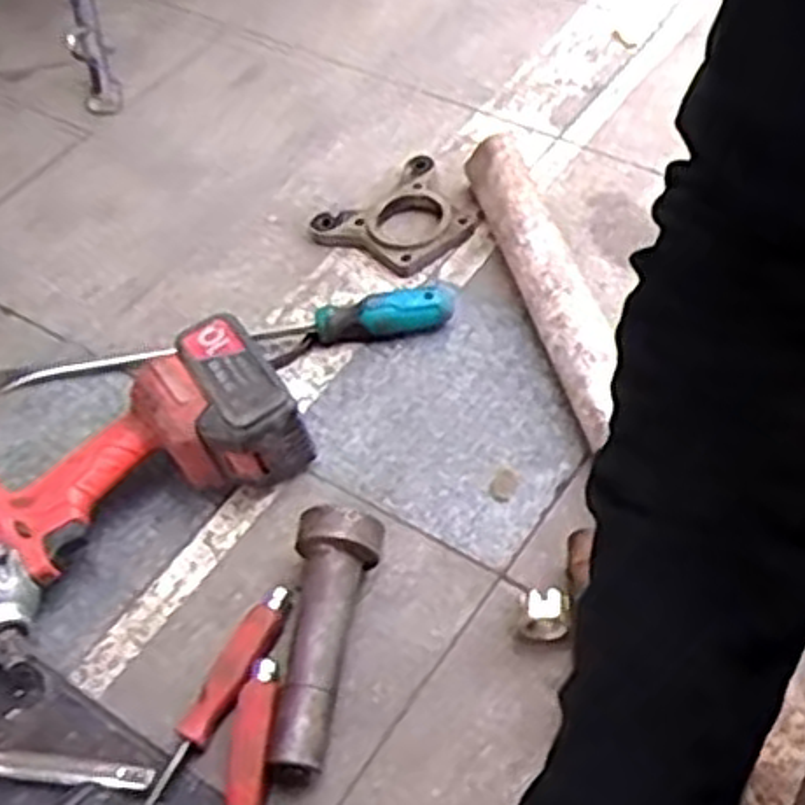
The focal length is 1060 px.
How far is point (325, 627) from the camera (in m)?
0.607
